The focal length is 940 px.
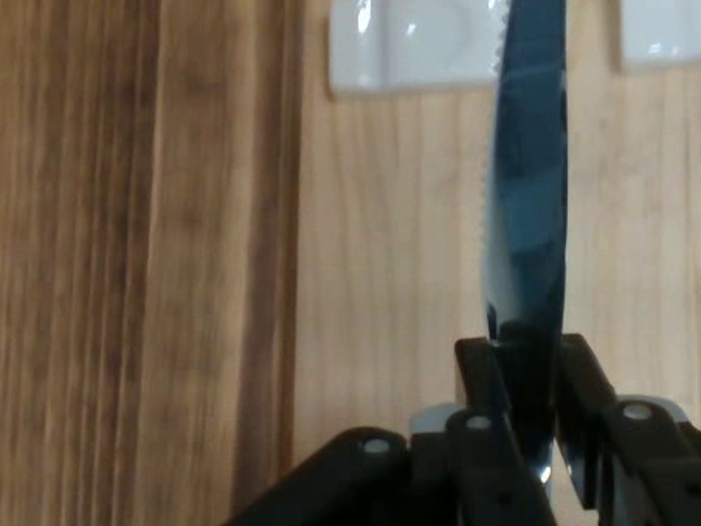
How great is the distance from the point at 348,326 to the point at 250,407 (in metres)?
0.117

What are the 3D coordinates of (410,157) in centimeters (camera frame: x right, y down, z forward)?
(2.6, -4.7, 41.5)

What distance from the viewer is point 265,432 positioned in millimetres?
298

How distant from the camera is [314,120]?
43.1 cm

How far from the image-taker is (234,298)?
31.0 cm

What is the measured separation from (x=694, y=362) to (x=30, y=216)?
257 mm

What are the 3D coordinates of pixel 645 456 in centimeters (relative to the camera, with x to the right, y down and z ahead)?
(4.2, 2.8, 13.2)

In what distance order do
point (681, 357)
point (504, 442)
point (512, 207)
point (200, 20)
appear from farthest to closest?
point (681, 357), point (200, 20), point (512, 207), point (504, 442)

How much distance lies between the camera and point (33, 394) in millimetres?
325

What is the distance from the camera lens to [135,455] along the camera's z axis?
30.9 centimetres

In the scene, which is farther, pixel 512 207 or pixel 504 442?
pixel 512 207

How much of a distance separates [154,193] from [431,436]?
0.651 ft

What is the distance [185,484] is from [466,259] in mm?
160

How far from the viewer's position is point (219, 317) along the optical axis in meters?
0.310

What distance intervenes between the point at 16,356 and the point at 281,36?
0.471ft

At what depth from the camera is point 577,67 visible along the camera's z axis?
400 mm

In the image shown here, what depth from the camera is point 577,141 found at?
1.295ft

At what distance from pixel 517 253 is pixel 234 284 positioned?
158mm

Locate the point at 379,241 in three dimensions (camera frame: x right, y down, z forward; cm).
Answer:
(1.3, -1.0, 41.3)

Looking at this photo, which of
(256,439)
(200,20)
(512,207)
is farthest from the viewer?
(200,20)

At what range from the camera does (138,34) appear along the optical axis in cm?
34.0

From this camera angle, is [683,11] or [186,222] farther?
[683,11]

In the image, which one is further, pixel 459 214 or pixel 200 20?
pixel 459 214
